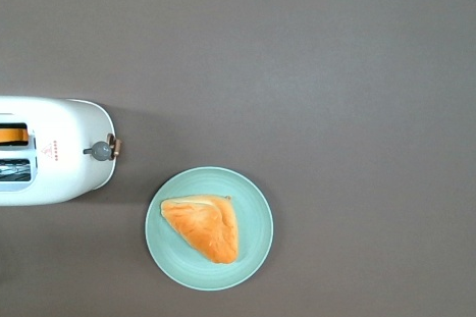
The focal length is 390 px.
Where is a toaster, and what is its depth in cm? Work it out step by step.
Location: (61, 155)
Edges: (8, 97), (8, 205)
Size in pixels = 205 - 97 = 108 px
True size ≈ 12.6 cm
Depth = focal length × true size / size in pixels = 390 × 12.6 / 108 = 45.5 cm
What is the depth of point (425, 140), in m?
0.620
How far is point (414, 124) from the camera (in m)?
0.616
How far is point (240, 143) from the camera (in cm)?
61.5
